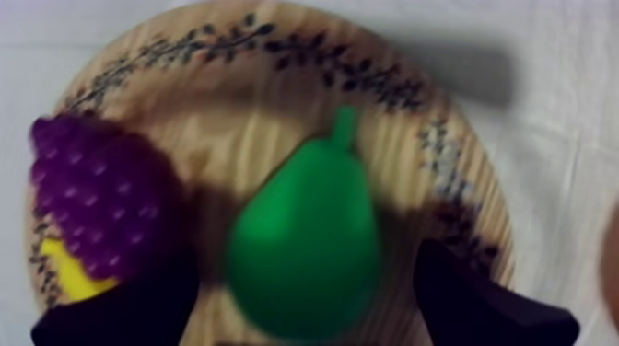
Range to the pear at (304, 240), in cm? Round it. roughly 12cm
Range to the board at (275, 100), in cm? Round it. roughly 17cm
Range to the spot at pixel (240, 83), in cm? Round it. roughly 17cm
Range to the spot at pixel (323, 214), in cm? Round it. roughly 13cm
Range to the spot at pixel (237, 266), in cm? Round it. roughly 13cm
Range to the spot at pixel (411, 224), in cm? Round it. roughly 16cm
